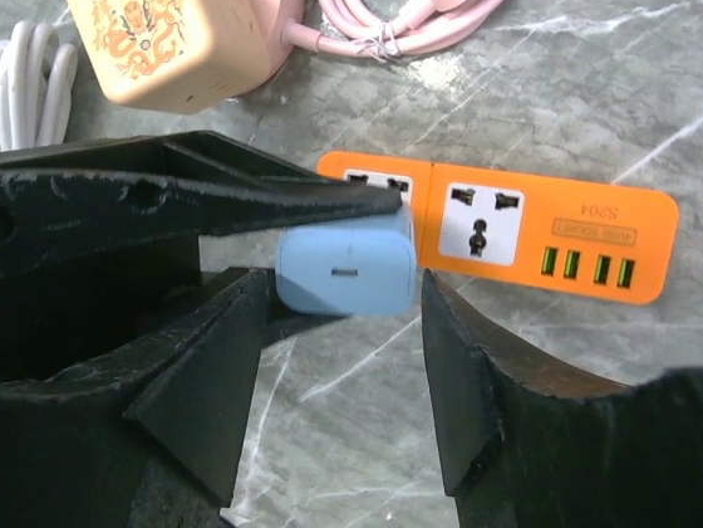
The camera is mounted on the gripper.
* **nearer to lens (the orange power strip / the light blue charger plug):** light blue charger plug
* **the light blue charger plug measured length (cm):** 4.2
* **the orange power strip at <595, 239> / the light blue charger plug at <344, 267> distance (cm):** 12.3
